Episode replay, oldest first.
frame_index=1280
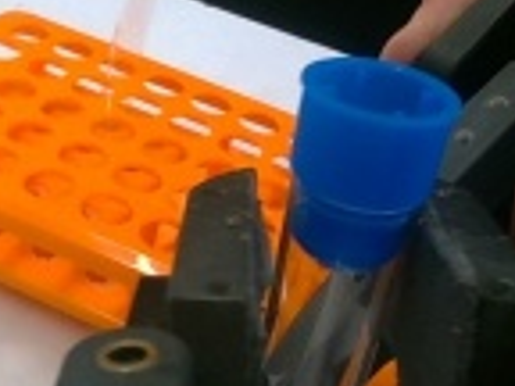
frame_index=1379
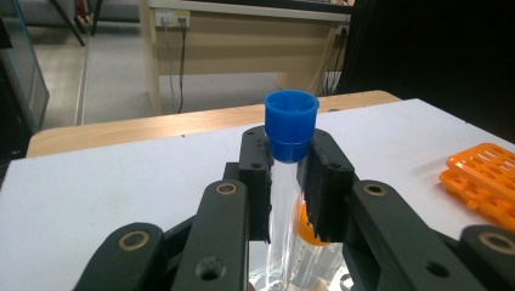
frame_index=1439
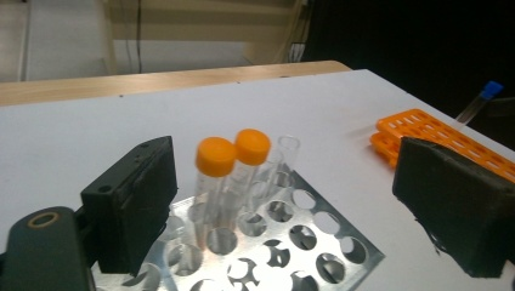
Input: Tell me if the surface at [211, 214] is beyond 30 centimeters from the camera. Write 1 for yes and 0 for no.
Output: 0
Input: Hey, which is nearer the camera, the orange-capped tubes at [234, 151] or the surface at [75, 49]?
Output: Looks like the orange-capped tubes at [234, 151].
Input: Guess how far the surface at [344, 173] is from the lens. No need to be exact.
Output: About 35 centimeters.
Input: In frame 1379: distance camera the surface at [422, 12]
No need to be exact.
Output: It's 121 centimeters away.
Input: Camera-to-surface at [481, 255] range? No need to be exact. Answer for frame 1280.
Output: 8 centimeters, roughly.
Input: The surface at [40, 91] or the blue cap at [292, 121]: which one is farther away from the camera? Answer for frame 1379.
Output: My answer is the surface at [40, 91].
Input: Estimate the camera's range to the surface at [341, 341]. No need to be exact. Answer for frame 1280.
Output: Approximately 9 centimeters.
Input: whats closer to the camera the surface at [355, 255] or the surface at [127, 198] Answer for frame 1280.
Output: The surface at [355, 255], by the look of it.
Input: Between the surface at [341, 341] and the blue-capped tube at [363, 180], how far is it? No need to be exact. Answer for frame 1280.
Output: Somewhere around 2 centimeters.
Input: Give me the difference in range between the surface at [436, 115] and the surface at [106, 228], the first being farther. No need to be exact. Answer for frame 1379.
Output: The surface at [436, 115] sits 34 centimeters further back.
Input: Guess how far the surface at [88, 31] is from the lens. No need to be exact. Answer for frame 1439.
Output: About 228 centimeters from the camera.
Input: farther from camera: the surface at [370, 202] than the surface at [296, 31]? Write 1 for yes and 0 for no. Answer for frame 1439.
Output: 0
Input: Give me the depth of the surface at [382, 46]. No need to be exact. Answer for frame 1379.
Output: Roughly 140 centimeters.
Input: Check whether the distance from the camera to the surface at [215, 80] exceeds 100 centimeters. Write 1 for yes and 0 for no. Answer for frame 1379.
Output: 1
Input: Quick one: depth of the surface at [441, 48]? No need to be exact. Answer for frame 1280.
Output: Around 15 centimeters.
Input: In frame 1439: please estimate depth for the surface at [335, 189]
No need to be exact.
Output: Approximately 32 centimeters.
